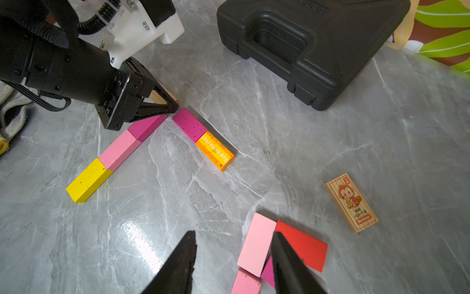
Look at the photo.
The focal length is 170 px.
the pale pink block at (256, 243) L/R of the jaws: right
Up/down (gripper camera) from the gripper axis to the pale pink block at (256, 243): down
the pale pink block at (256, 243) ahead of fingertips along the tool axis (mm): 69
